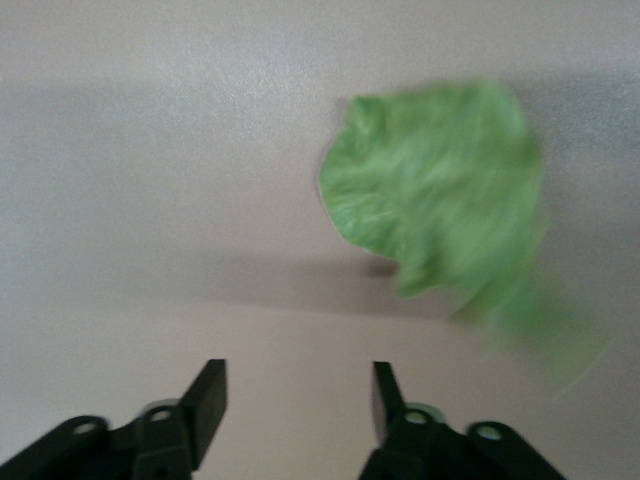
Query: which one is more distant the point at (511, 283) or the point at (123, 263)
(A) the point at (511, 283) (B) the point at (123, 263)
Result: (B)
Query: In this picture, how far from the camera is the point at (301, 314)?
(A) 875 mm (B) 248 mm (C) 466 mm
Result: (B)
Query: Any idea how far the point at (189, 97) is from the point at (173, 310)?
(A) 43 mm (B) 139 mm (C) 78 mm
Result: (B)
Query: please estimate depth for the point at (540, 289)
(A) 99 mm (B) 216 mm
Result: (B)
